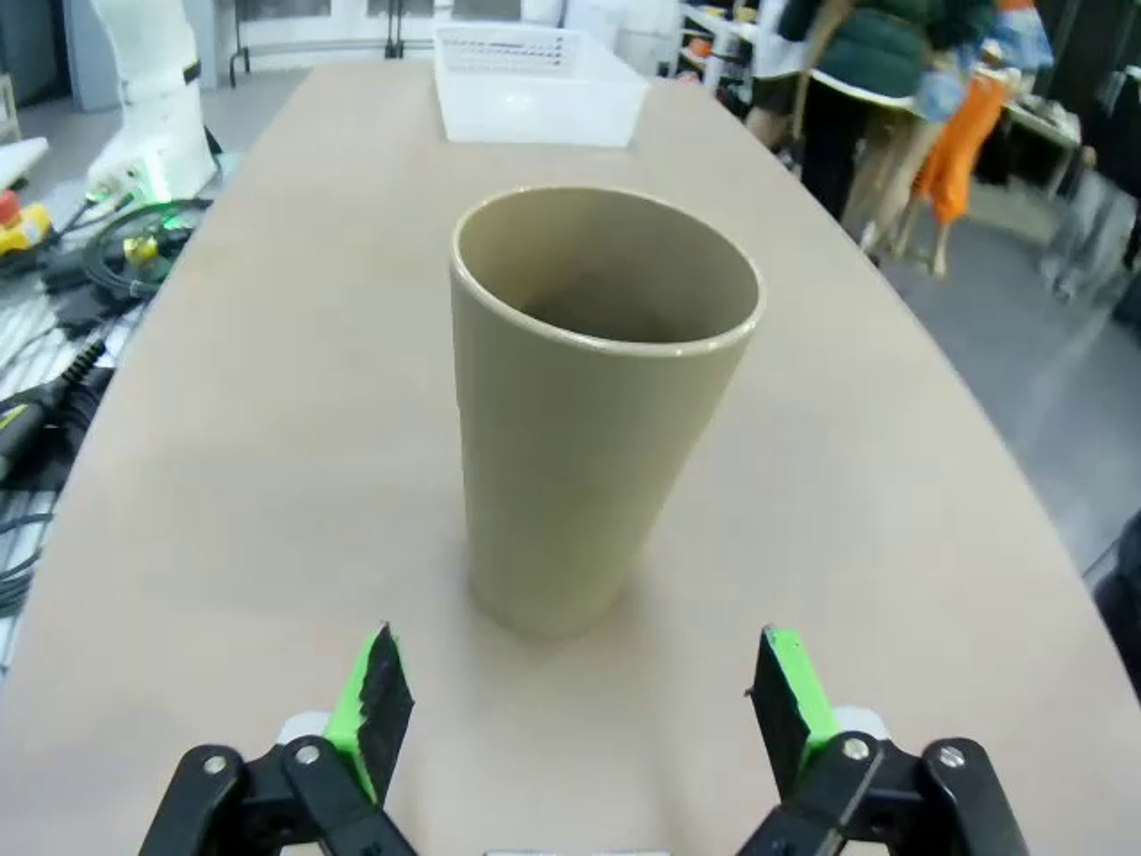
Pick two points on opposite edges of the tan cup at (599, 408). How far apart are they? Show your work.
Physical span: about 7.4 cm
Opposite edges: (460, 416), (716, 403)
Apparent span = sqrt((716 - 460)^2 + (416 - 403)^2) = 256 px
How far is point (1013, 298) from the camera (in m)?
2.60
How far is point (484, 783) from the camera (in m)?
0.21
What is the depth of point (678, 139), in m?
0.68
